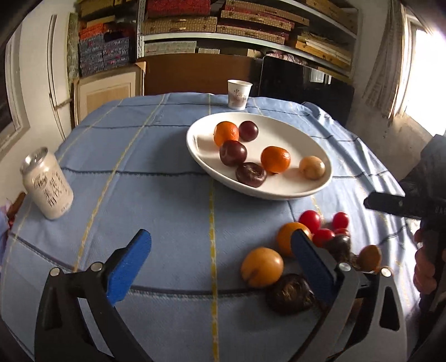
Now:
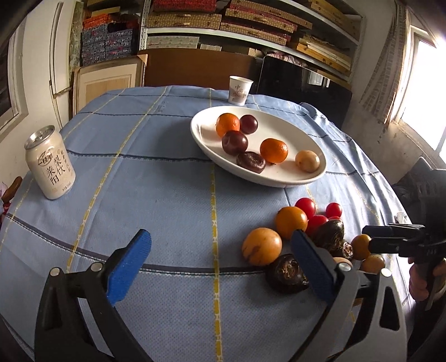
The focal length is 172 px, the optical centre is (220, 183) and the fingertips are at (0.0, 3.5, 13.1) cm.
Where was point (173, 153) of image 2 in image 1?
[171, 167]
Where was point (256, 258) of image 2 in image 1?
[256, 281]
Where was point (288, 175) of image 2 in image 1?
[291, 184]
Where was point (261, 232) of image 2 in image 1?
[261, 253]
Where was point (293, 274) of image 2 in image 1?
[294, 296]
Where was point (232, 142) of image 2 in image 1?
[229, 153]
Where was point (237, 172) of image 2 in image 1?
[235, 187]
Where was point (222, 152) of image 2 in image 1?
[220, 164]
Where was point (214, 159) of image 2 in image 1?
[210, 174]
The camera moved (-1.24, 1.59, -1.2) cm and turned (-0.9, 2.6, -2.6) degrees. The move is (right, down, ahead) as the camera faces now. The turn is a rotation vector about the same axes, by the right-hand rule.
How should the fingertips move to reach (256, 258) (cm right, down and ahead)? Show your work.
Match in image 1: (256, 281)
Lens distortion: too large to triangulate
Estimated depth ≈ 14.6 cm
Right of the camera ≈ 3.3 cm
Down from the camera ≈ 7.0 cm
From the fingertips = (right, down, depth) − fingertips = (3.3, 7.0, 14.6) − (0.0, 3.5, 13.1) = (3.3, 3.5, 1.5) cm
Would the fingertips close on that exact spot? no
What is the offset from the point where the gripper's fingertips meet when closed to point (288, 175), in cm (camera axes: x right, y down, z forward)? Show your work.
Match in image 1: (291, 184)
Lens distortion: small
Corrected for the turn = (291, 184) rotated by (0.9, -2.6, 2.6) degrees = (282, 184)
Shift in y = 184 − 175 = 9 px, too small to triangulate
Estimated depth ≈ 25.9 cm
Right of the camera ≈ 10.7 cm
Down from the camera ≈ -1.3 cm
From the fingertips = (right, down, depth) − fingertips = (10.7, -1.3, 25.9) − (0.0, 3.5, 13.1) = (10.7, -4.8, 12.8) cm
Would the fingertips close on that exact spot? no
